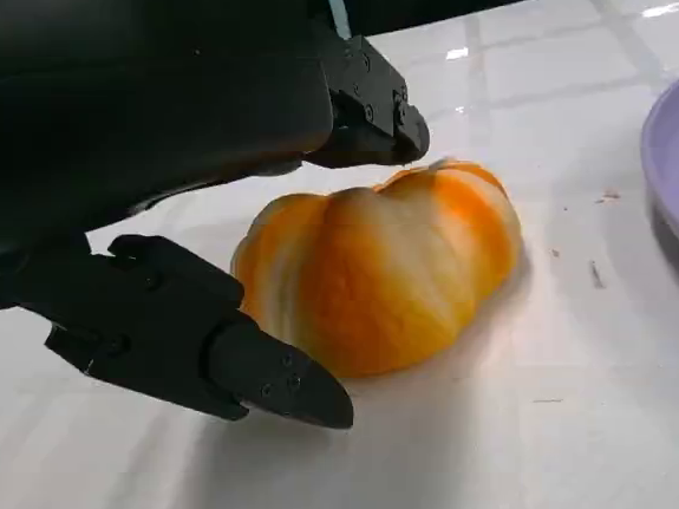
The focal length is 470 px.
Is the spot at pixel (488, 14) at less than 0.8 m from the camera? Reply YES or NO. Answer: YES
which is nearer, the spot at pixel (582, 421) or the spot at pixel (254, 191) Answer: The spot at pixel (582, 421)
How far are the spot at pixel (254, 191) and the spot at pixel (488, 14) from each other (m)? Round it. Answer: Around 0.27 m
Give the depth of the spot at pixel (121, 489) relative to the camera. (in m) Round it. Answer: Around 0.15 m
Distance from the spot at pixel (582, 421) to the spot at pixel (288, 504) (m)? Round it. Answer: Around 0.09 m
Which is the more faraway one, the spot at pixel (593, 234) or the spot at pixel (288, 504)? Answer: The spot at pixel (593, 234)
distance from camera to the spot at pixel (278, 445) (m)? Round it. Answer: Around 0.15 m
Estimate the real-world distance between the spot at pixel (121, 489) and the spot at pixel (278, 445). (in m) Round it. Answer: Around 0.06 m
